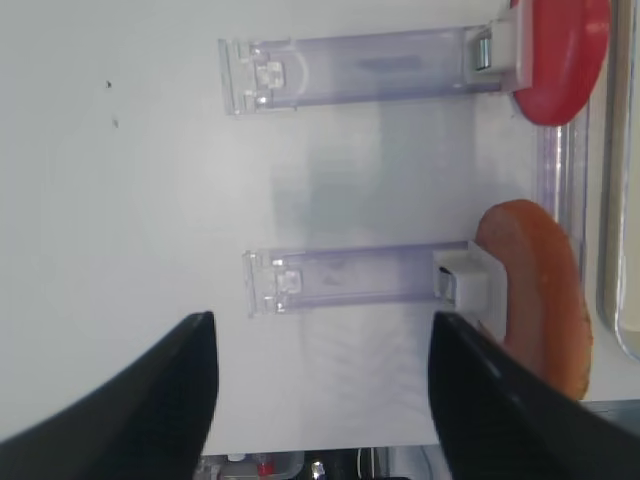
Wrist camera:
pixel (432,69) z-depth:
26.4 centimetres
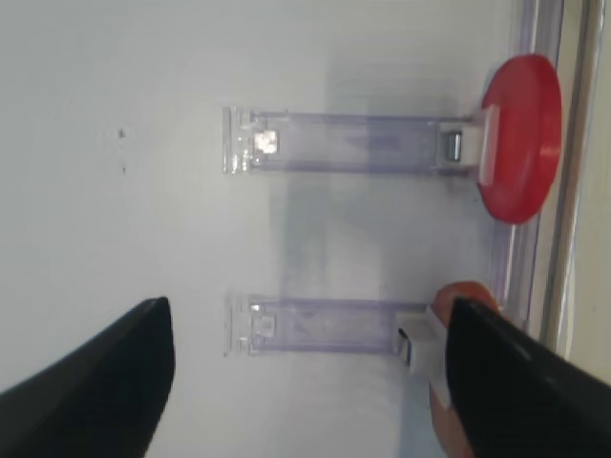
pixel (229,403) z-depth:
31.0 centimetres
